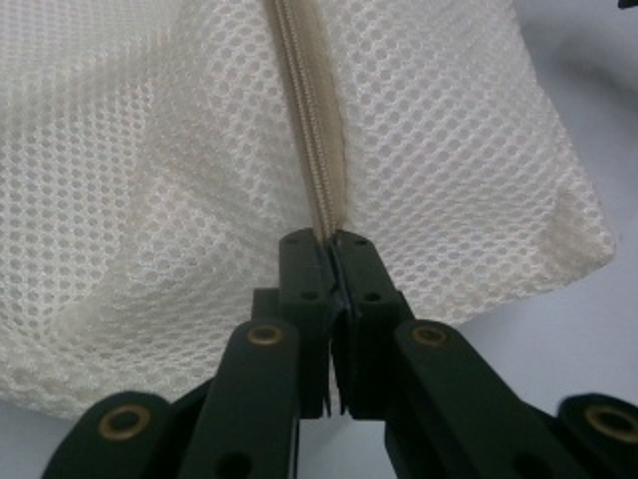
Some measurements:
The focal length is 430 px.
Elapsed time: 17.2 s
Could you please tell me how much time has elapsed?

The elapsed time is 17.2 seconds.

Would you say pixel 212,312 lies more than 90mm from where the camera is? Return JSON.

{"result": true}

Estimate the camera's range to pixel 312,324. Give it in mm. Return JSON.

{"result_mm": 77}

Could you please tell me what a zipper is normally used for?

Opening and closing fabric items

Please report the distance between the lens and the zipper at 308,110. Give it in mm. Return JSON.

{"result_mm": 113}

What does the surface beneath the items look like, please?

It is a plain, smooth, pale surface with a greyish-white tint.

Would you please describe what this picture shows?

A black robotic gripper is positioned at the end of a tan zipper on a white mesh fabric item, which lies on a pale surface.

